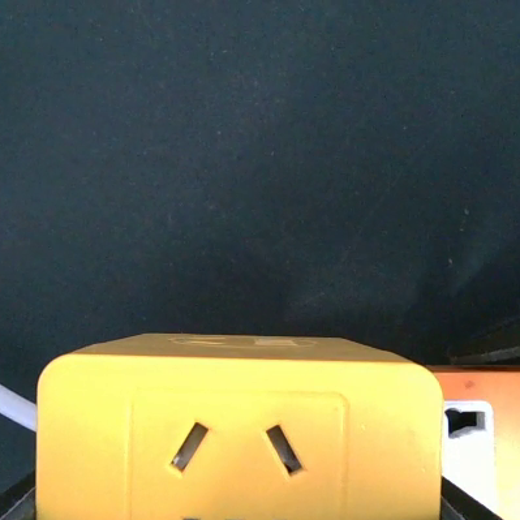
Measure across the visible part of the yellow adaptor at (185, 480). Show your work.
True span ≈ 5.6 cm
Opposite edges: (37, 480), (439, 480)
Span in the image = 439 − 37 = 402 px
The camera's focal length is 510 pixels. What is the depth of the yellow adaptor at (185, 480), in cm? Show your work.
Depth = focal length × true span / span in the image = 510 × 5.6 / 402 = 7.1 cm
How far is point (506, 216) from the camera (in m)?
0.16
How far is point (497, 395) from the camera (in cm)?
13.2
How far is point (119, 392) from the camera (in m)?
0.07
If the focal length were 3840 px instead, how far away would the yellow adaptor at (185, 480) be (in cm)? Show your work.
Depth = focal length × true span / span in the image = 3840 × 5.6 / 402 = 53.5 cm
